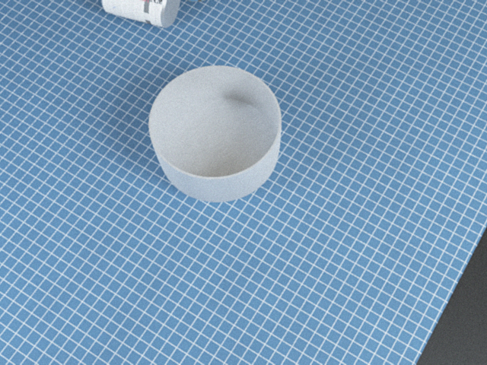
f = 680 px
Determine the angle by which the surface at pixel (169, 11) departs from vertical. 0 deg.
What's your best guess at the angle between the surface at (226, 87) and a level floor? 88 deg.
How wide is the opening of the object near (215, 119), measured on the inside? 0.180 metres.
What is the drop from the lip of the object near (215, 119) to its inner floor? 0.078 metres.
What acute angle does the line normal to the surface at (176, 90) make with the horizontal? 1 deg.
